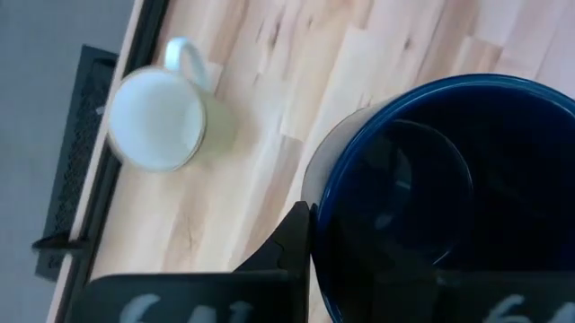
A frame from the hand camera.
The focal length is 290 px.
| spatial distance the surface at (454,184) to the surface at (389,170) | 3.4 cm. |
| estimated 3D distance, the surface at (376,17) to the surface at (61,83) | 145.7 cm. |
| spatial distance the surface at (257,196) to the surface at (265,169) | 3.6 cm. |
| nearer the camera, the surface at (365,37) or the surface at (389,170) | The surface at (389,170). |
